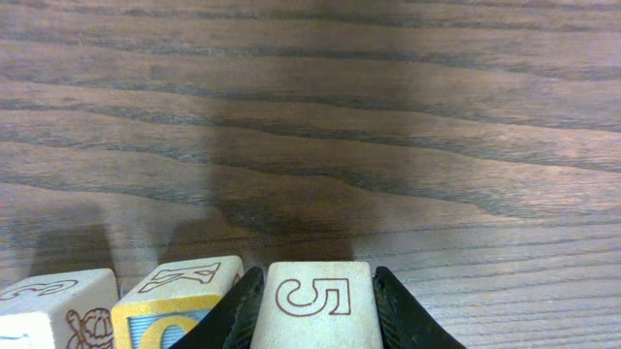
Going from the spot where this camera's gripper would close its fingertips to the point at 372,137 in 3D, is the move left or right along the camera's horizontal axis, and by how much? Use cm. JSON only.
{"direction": "right", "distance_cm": 2.2}

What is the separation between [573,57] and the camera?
11.4 centimetres

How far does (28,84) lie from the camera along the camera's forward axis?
0.336 ft

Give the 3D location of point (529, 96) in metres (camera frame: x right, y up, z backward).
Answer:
(0.079, 0.029, -0.114)

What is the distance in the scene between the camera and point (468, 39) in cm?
11.1

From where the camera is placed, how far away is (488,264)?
11.8 centimetres

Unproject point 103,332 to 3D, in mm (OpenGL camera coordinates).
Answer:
(-66, -50, -99)

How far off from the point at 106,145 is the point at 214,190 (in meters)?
0.039

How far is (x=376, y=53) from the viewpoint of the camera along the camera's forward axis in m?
0.109

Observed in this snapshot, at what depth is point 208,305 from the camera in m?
0.083

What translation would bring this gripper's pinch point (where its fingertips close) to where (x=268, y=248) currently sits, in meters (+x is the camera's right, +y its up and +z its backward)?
(-0.015, 0.008, -0.017)

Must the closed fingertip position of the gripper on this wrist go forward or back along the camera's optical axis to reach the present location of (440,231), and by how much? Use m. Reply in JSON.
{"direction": "forward", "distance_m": 0.020}

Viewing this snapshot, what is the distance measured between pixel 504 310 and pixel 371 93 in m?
0.097

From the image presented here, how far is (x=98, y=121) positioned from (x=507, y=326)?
16.7 centimetres

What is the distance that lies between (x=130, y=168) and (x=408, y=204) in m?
0.097

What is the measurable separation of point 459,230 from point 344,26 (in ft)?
0.275

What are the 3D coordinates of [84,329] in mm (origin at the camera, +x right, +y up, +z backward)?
(-67, -45, -91)

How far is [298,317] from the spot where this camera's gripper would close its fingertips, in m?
0.018

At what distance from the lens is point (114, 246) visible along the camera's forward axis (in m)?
0.108

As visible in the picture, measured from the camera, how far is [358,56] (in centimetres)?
10.9

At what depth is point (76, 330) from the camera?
88 mm

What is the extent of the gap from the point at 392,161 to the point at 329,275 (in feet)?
0.155
